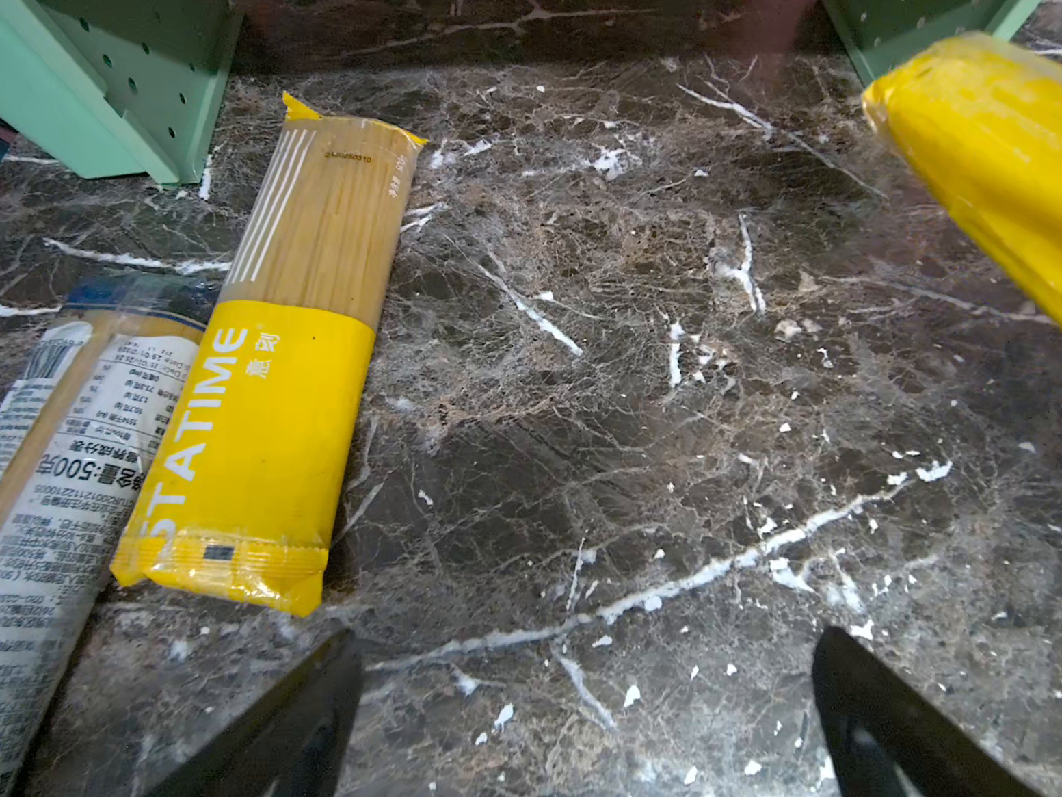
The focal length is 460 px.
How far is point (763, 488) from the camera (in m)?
0.24
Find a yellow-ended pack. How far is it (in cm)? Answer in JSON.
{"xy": [230, 527], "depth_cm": 19.1}
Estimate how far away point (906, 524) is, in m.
0.23
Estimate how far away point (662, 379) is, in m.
0.26
